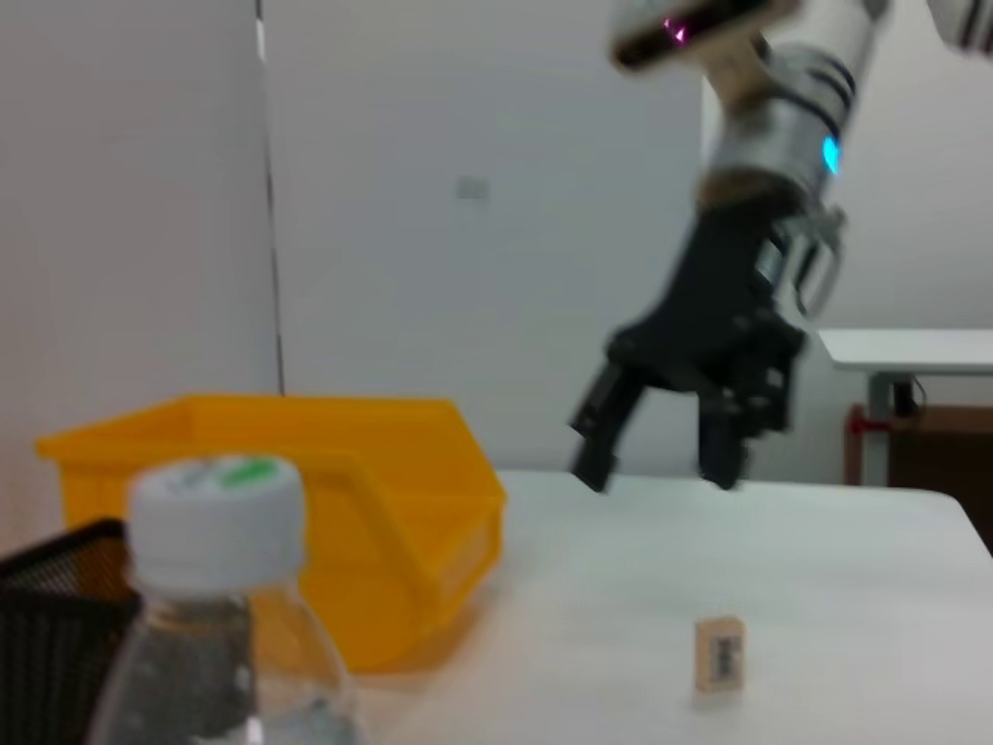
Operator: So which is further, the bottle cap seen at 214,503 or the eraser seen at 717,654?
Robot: eraser
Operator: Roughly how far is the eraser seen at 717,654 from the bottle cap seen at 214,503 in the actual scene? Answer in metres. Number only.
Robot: 0.331
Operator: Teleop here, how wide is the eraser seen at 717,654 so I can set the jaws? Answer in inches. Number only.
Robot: 0.9
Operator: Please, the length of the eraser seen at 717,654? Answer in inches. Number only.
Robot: 1.5
